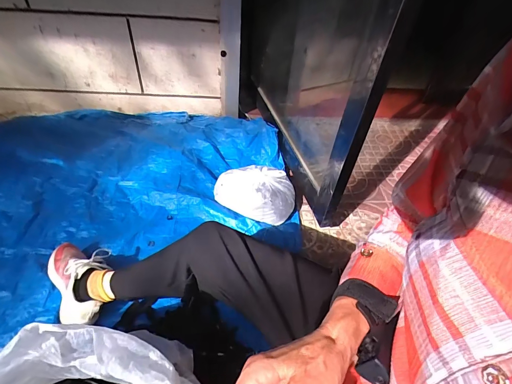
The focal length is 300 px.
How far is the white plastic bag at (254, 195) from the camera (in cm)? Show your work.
Edges: (213, 195), (295, 195)
Actual span: about 27.8 cm
Span in the image = 295 - 213 = 82 px
Distance = focal length * actual span / span in the image = 300 * 27.8 / 82 = 101.7 cm
